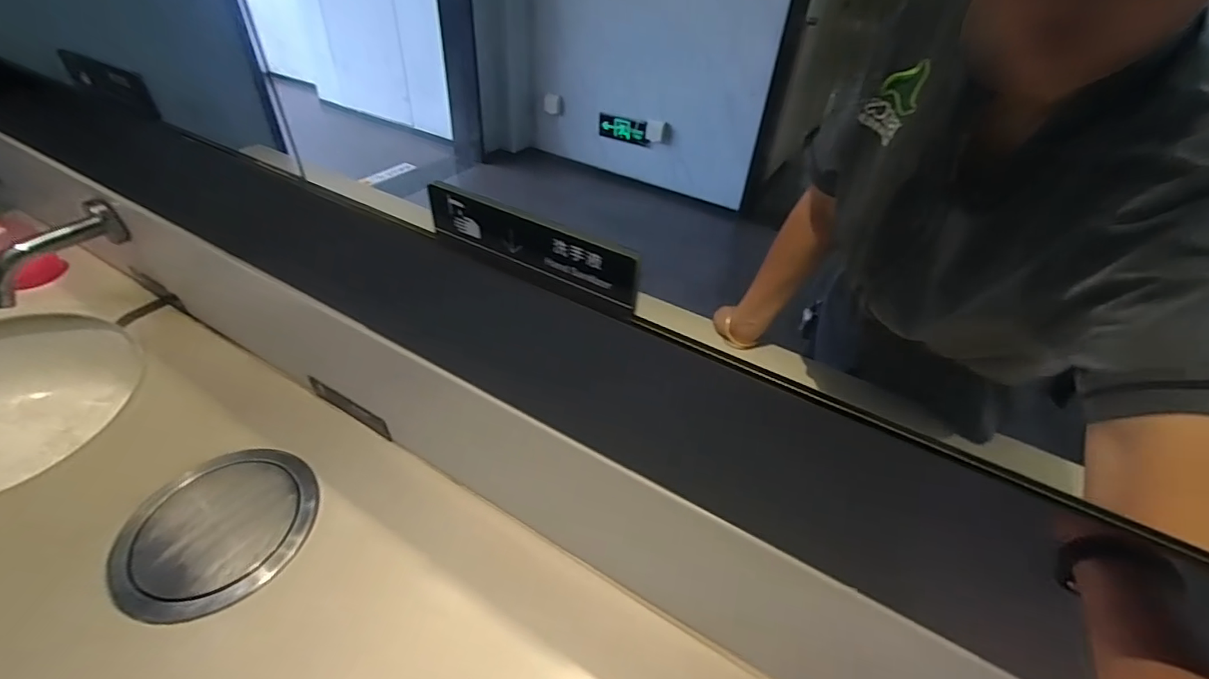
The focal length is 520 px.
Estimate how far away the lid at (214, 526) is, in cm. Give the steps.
Opposite edges: (110, 597), (315, 477)
Physical size ≈ 26.7 cm
Size in pixels = √((315 − 110)² + (597 − 477)²) = 238 px
Distance = focal length × physical size / size in pixels = 520 × 26.7 / 238 = 58.3 cm
